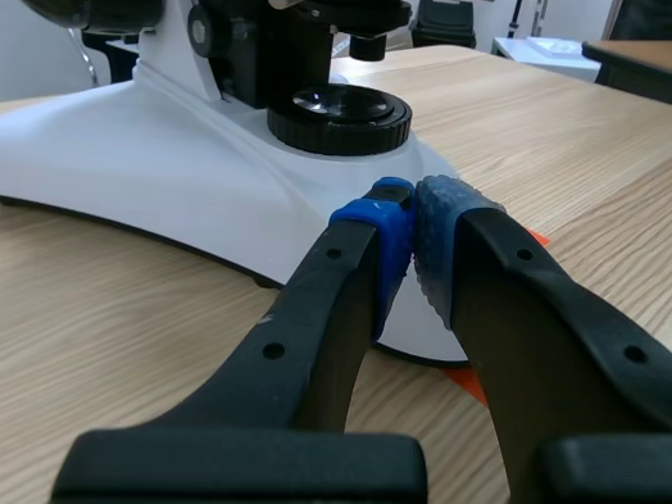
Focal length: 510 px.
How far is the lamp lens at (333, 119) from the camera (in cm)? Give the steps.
Actual size ≈ 6.0 cm
Edges: (267, 119), (411, 119)
Apparent size = 411 − 267 = 144 px
Depth = focal length × actual size / apparent size = 510 × 6.0 / 144 = 21.2 cm
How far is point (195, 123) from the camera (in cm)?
24.0
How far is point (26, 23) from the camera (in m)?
1.15
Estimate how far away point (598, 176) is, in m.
0.39
